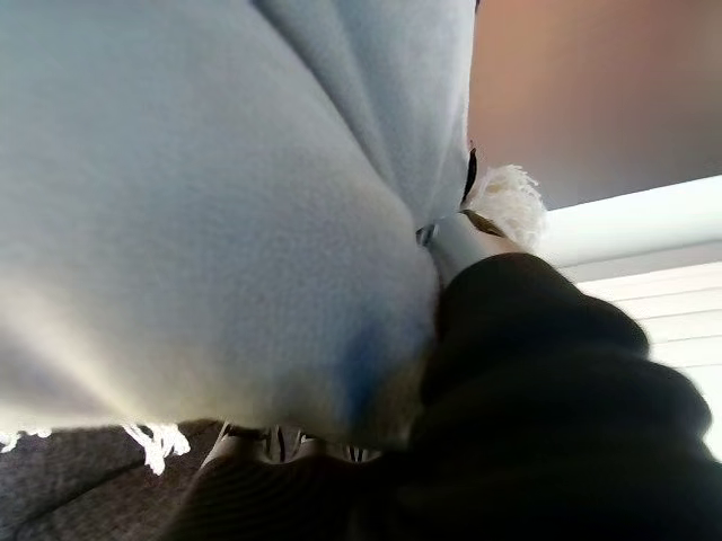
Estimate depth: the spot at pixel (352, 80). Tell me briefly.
About 7.5 cm from the camera.

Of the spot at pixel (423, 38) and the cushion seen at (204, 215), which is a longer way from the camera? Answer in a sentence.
The spot at pixel (423, 38) is farther.

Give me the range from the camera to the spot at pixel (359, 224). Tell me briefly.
About 6.6 cm from the camera.

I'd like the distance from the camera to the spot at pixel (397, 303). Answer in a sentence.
Its depth is about 6.8 cm.

